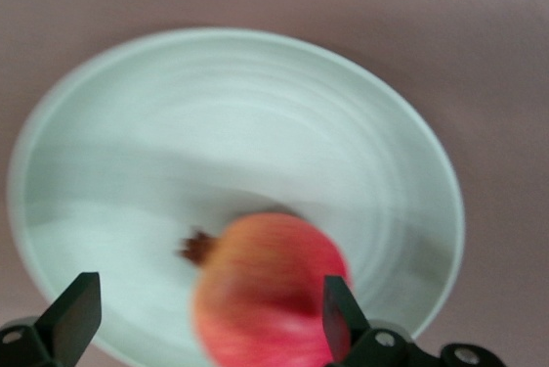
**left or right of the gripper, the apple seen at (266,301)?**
Right.

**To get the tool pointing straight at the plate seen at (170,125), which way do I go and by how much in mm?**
24 millimetres to the left, then 66 millimetres up.

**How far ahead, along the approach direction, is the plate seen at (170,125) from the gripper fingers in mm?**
About 36 millimetres.

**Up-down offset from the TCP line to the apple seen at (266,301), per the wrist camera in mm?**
1 millimetre down.

